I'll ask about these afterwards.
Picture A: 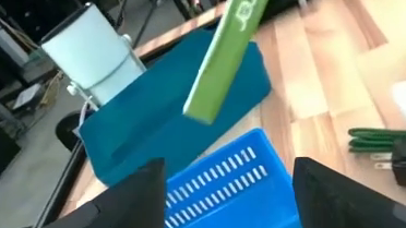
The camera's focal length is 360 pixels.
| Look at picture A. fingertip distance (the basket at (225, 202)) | 0.26 metres |
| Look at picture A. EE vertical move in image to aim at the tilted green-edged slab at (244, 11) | up |
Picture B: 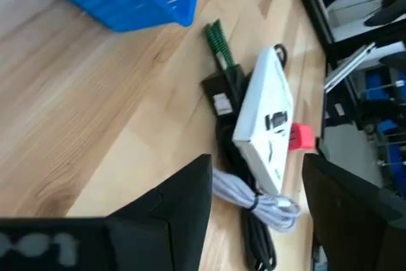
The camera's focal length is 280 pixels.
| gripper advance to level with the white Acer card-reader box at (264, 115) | 0.13 metres |
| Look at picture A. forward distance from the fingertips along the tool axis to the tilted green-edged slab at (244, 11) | 0.06 metres |
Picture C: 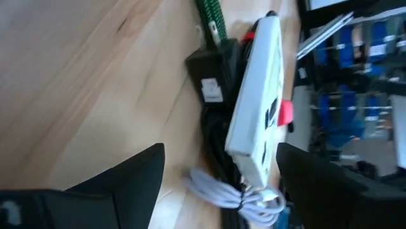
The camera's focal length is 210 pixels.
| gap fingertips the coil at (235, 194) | 0.06 metres |
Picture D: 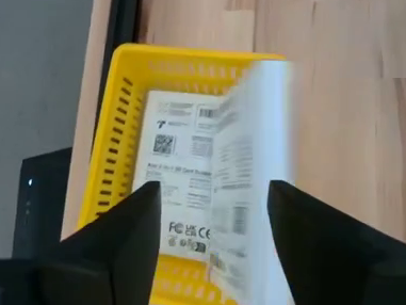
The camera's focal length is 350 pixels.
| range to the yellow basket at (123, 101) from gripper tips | 0.14 metres |
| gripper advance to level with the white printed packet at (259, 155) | 0.09 metres |
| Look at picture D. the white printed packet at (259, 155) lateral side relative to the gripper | right |
